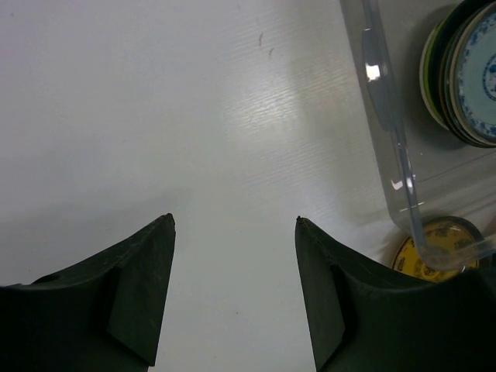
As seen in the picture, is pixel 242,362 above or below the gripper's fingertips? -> Below.
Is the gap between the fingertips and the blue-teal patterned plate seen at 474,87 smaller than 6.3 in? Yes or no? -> No.
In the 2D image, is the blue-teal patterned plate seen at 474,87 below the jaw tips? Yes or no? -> No.
